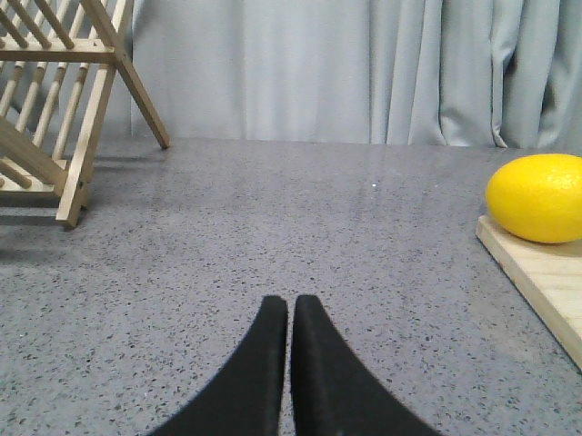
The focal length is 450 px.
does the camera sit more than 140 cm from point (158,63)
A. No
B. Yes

A.

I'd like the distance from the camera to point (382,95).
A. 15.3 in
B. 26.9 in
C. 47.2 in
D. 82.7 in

B.

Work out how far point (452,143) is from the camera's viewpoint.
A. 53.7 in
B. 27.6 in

B.

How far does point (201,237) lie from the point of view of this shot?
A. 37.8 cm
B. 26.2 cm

A.

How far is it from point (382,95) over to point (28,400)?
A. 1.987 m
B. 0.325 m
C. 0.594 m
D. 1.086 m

C.

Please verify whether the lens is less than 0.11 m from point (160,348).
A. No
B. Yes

A.

